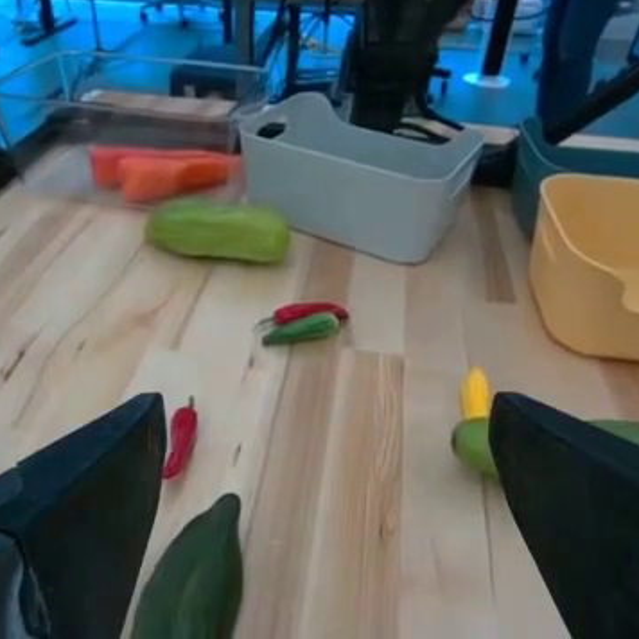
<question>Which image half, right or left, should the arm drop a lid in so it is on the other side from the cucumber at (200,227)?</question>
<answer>right</answer>
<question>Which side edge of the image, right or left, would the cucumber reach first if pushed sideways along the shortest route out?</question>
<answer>left</answer>
